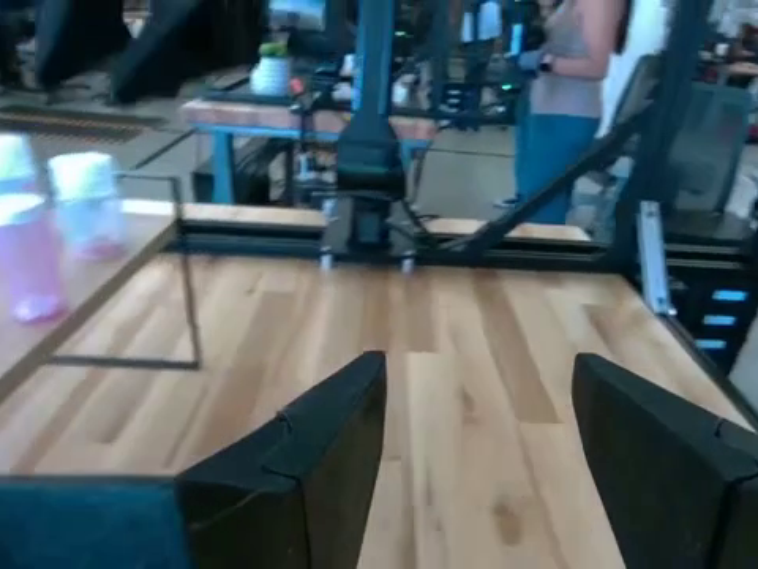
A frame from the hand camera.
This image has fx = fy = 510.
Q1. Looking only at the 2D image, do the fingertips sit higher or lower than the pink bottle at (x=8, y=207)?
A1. lower

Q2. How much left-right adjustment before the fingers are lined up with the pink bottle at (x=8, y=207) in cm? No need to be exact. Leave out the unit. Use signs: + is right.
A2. -21

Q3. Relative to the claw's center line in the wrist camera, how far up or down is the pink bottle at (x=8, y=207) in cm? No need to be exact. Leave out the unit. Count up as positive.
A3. 1

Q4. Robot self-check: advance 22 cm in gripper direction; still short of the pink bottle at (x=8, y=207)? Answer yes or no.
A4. no

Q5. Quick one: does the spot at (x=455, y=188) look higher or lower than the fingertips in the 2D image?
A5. higher

